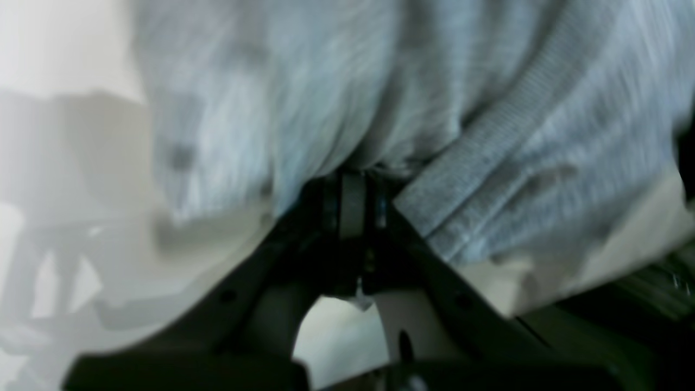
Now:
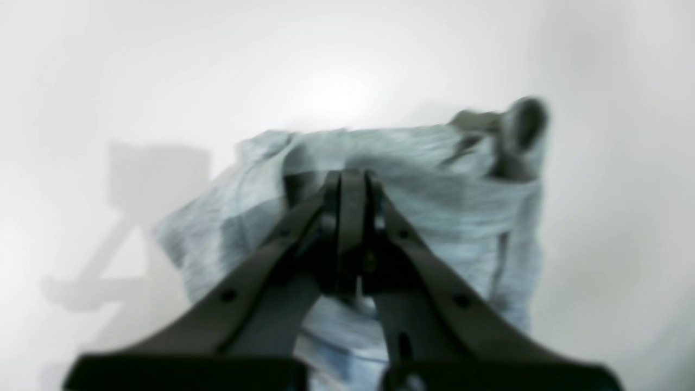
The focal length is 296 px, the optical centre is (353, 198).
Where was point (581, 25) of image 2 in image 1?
out of view
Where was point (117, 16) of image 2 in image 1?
out of view
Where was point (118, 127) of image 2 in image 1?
out of view
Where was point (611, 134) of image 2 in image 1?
out of view
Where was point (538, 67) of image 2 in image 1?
out of view
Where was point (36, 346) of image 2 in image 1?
out of view
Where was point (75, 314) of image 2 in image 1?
out of view
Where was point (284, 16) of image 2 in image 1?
out of view
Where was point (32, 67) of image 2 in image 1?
out of view
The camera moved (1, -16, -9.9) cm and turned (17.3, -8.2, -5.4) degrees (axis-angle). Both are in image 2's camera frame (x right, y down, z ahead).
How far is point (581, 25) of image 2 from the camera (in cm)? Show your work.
In image 1: out of view, so can't triangulate
Estimated depth: about 22.6 cm
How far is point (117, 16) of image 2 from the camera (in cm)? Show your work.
In image 1: out of view, so can't triangulate
Estimated depth: about 15.2 cm
